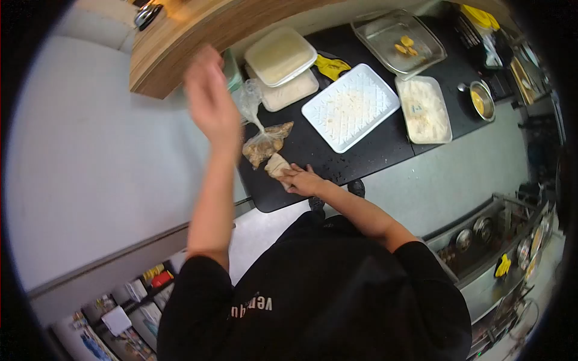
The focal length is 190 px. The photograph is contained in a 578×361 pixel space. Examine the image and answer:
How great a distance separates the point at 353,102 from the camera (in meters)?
0.554

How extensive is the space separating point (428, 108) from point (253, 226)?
4.743 ft

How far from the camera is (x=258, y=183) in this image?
653 mm

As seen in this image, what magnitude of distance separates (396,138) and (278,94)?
43.6 cm

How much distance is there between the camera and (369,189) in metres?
1.314

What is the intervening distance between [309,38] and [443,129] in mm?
629

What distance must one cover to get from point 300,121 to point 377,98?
0.291 meters

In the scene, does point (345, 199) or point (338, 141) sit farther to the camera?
point (338, 141)

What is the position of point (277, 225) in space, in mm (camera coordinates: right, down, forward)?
(-90, 298, 1478)

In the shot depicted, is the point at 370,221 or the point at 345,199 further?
the point at 345,199

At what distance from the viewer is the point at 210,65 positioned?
0.169 metres

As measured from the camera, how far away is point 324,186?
0.463 m

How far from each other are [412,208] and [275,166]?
3.959 ft

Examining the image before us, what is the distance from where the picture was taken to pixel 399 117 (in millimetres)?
525

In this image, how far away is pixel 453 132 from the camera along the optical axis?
1.445 ft

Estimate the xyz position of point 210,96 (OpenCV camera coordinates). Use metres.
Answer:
(-0.094, -0.112, 0.190)

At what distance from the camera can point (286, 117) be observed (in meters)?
0.597

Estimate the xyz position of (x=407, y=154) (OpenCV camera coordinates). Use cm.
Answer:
(41.4, -11.9, 54.0)

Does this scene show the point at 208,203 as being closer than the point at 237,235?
Yes

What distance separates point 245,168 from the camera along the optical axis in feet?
2.160

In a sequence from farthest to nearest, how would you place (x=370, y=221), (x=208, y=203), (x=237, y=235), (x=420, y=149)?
(x=237, y=235)
(x=420, y=149)
(x=370, y=221)
(x=208, y=203)

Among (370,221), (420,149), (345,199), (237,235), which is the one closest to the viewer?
(370,221)

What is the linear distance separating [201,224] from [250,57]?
561mm
